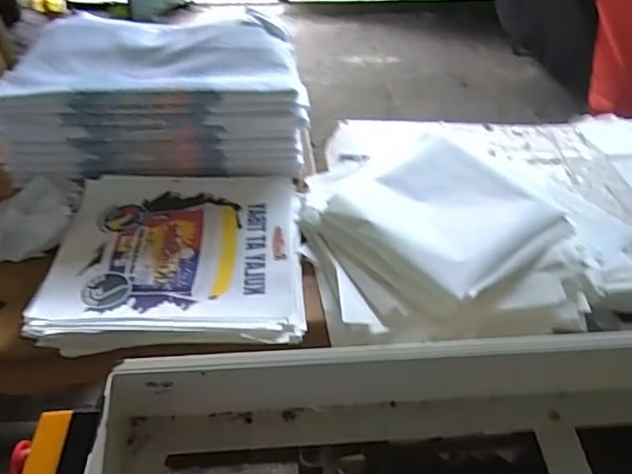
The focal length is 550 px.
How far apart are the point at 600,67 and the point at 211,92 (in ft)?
7.005

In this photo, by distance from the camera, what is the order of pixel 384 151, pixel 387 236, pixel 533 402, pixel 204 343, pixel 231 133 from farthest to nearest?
1. pixel 384 151
2. pixel 231 133
3. pixel 387 236
4. pixel 204 343
5. pixel 533 402

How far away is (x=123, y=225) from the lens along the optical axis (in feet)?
3.259

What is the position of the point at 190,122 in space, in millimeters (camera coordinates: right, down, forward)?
(-238, -220, 1062)

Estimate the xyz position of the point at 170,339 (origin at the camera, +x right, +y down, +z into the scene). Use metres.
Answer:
(-0.213, 0.149, 0.837)

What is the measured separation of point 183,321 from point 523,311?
1.724 feet

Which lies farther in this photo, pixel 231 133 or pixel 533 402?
pixel 231 133

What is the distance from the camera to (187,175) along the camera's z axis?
1138mm

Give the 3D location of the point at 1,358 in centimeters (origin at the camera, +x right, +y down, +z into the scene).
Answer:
(-47.0, 18.1, 86.8)

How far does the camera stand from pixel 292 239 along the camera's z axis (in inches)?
38.48

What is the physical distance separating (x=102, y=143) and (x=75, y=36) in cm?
24.9

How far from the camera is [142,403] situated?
0.703 meters

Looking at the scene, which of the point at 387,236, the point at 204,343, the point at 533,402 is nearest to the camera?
the point at 533,402

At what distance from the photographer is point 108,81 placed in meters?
1.054

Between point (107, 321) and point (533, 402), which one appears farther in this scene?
point (107, 321)

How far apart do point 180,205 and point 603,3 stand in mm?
2218

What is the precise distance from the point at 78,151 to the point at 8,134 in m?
0.120

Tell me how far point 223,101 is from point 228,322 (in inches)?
16.83

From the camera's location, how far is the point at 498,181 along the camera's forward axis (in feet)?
3.388

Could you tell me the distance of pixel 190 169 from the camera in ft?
3.709

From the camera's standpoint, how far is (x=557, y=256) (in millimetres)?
939

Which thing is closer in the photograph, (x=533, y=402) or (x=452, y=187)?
(x=533, y=402)

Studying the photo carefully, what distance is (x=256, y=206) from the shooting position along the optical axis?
1.032 meters
